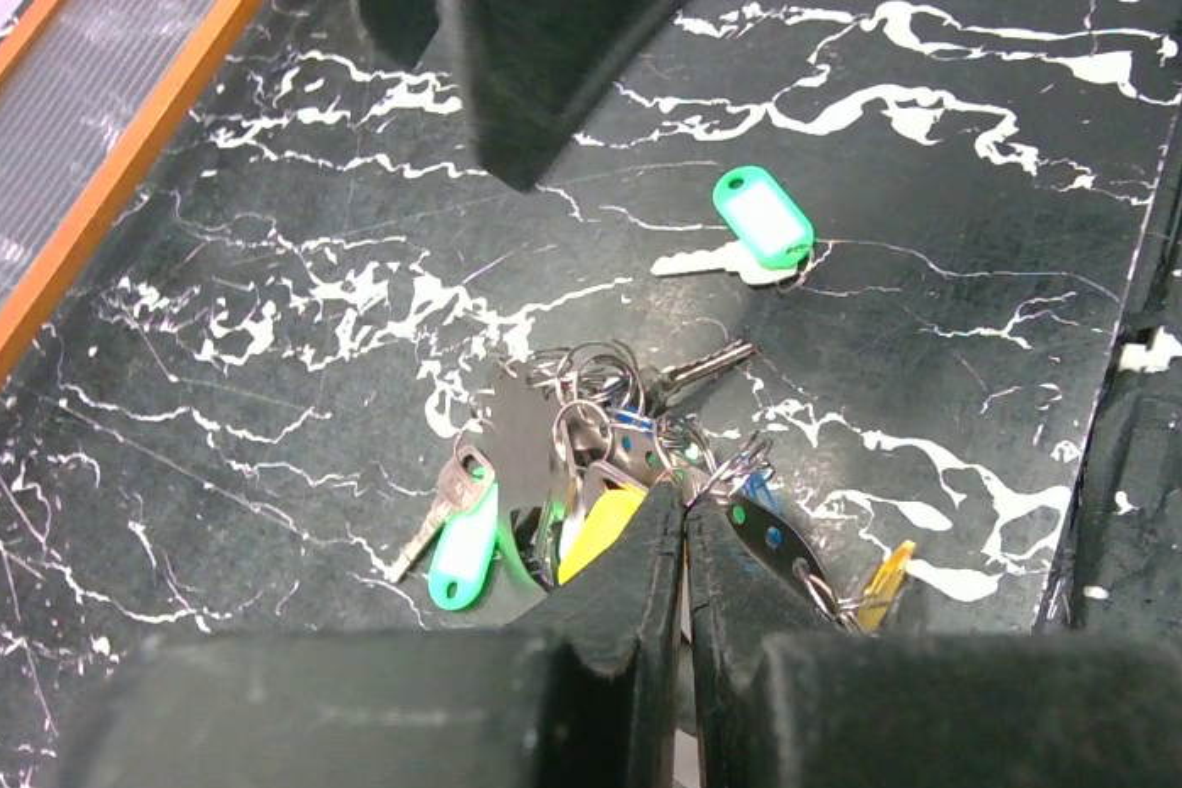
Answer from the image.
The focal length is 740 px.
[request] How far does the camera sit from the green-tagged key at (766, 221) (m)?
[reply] approx. 0.254 m
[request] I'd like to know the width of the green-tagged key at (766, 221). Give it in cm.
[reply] approx. 2.2 cm
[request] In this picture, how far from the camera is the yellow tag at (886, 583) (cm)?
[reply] approx. 20.1 cm
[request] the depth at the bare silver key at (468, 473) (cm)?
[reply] approx. 25.2 cm
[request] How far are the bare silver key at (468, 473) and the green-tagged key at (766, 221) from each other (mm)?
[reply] approx. 135 mm
